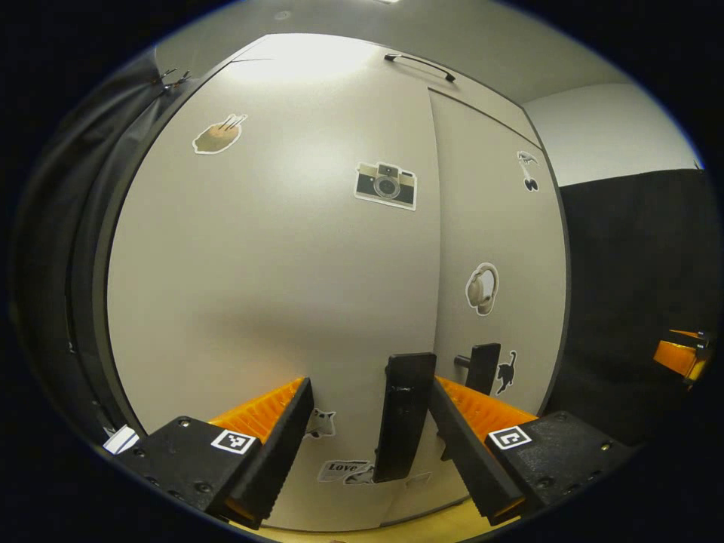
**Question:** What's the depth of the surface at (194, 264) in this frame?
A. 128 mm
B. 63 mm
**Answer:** A

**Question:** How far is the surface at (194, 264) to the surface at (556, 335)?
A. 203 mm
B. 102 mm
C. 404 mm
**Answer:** C

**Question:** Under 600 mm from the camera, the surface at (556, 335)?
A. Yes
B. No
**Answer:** A

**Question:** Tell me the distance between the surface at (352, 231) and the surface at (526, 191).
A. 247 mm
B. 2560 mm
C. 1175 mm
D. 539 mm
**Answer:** A

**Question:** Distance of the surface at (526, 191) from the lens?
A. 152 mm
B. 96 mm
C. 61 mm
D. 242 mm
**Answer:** D

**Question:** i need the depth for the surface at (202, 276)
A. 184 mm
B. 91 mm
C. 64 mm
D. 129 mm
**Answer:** D

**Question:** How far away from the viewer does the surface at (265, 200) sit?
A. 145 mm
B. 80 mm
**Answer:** A

